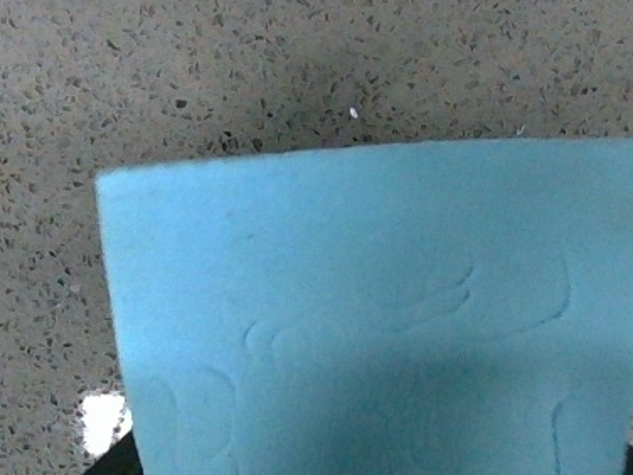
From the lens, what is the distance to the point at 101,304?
0.193 meters

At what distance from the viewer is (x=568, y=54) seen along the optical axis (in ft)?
0.664

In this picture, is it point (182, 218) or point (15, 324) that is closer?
point (182, 218)

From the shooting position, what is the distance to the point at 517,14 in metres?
0.201

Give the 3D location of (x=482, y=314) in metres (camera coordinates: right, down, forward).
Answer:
(0.018, 0.008, 0.073)

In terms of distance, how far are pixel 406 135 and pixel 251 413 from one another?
140mm

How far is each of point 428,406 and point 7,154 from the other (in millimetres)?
161

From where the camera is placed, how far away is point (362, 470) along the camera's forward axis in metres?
0.073

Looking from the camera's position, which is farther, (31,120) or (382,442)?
(31,120)

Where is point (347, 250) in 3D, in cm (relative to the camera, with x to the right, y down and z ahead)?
(0.3, 0.1, 7.2)

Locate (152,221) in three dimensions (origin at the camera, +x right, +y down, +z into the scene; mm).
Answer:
(-17, -2, 71)

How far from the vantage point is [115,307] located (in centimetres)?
7.1

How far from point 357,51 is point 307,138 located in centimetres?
2.9

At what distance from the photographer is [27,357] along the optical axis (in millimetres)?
191

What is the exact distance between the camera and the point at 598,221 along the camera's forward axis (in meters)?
0.073

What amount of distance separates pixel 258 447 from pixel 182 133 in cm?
13.7

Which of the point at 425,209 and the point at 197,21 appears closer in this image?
the point at 425,209

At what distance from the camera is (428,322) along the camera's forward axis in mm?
72

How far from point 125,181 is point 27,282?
137mm

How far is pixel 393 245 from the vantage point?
0.072m
